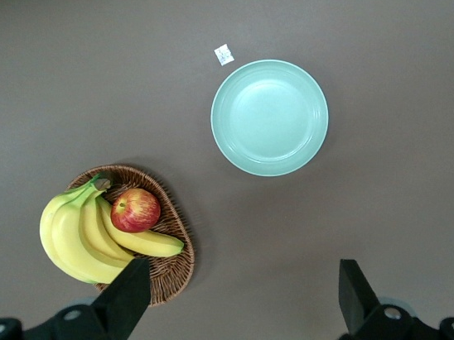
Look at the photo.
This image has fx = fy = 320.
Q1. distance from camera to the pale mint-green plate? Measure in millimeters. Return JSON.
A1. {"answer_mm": 559}

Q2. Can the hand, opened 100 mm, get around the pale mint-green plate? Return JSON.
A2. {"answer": false}

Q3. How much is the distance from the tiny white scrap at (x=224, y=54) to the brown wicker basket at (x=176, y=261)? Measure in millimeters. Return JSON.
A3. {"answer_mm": 390}

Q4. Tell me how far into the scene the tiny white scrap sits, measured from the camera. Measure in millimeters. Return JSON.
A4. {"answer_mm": 545}

